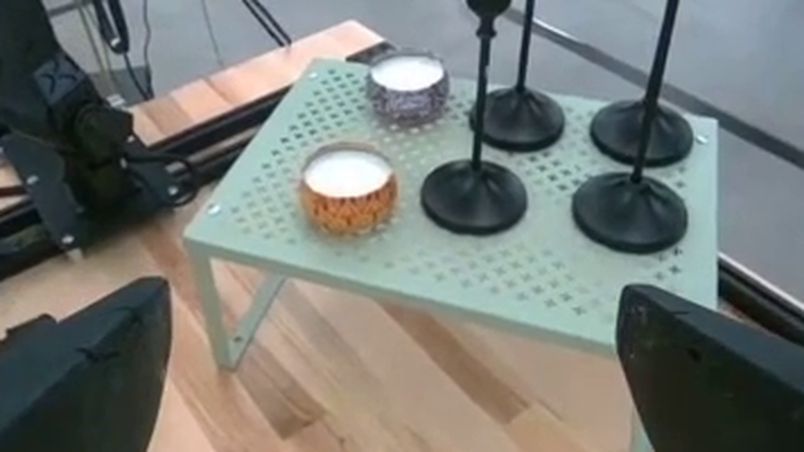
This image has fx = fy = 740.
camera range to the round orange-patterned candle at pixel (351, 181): 18.1in
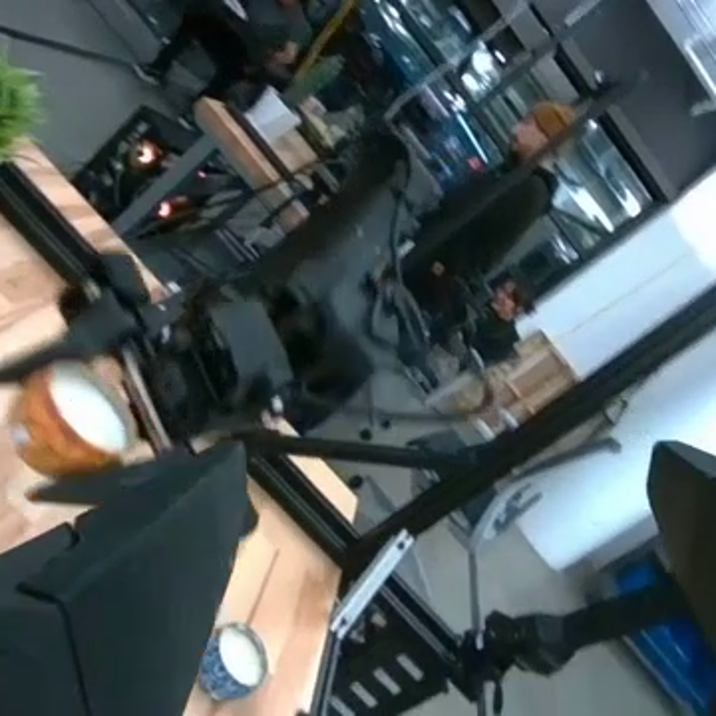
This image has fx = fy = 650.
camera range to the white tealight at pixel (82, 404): 13.5in
